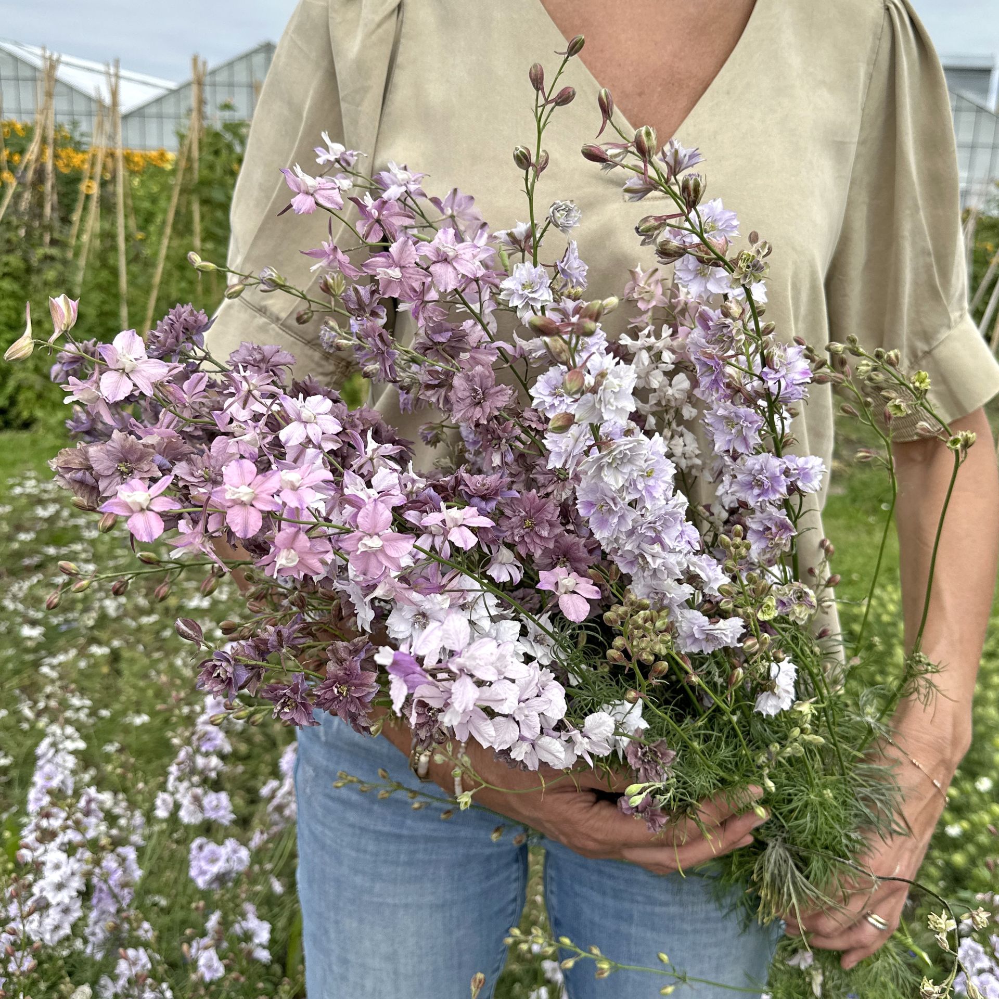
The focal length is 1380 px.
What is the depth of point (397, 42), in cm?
93.8
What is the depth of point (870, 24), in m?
0.94
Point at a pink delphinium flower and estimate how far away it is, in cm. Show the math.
Pixel: (142, 507)
Edges: (101, 508), (179, 506)
Span in the image = √((179 - 101)² + (508 - 506)²) = 78 px
True span ≈ 3.7 cm
Distance from the camera = focal length · true span / span in the image = 1380 · 3.7 / 78 = 65.5 cm
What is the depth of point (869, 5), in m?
0.94
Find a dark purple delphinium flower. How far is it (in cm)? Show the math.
Pixel: (349, 683)
Edges: (348, 641), (355, 730)
Span in the image = √((355 - 348)² + (730 - 641)²) = 89 px
True span ≈ 4.7 cm
Distance from the camera = focal length · true span / span in the image = 1380 · 4.7 / 89 = 72.9 cm
